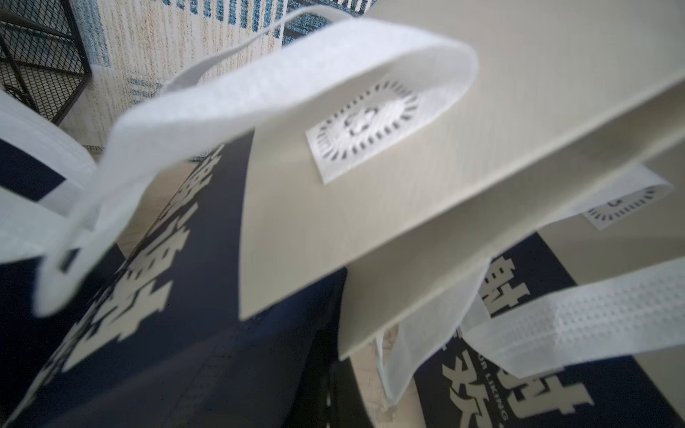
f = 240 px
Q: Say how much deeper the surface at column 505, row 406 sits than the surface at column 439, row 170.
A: Just about 10.1 centimeters.
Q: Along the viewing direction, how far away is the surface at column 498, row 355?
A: Roughly 11.8 centimeters from the viewpoint.
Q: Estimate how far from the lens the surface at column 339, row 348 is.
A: Roughly 7.9 centimeters.
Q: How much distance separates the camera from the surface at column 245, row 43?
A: It's 31.4 centimeters away.
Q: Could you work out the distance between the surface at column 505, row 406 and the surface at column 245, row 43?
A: That's roughly 42.1 centimeters.
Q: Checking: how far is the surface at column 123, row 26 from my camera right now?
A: The surface at column 123, row 26 sits about 29.4 centimeters away.
